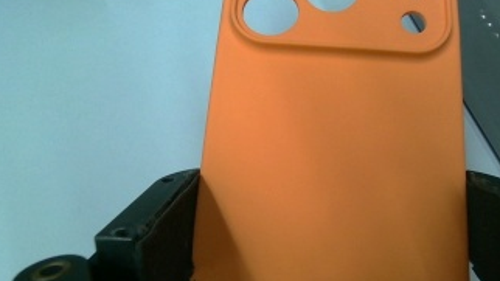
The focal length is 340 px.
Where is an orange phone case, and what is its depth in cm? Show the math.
Pixel: (331, 247)
Edges: (202, 163), (463, 163)
Span in pixels = 463 - 202 = 261 px
Real span ~ 6.4 cm
Distance = focal length * real span / span in pixels = 340 * 6.4 / 261 = 8.3 cm
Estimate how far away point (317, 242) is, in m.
0.078
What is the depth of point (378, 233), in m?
0.078
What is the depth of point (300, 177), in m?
0.081
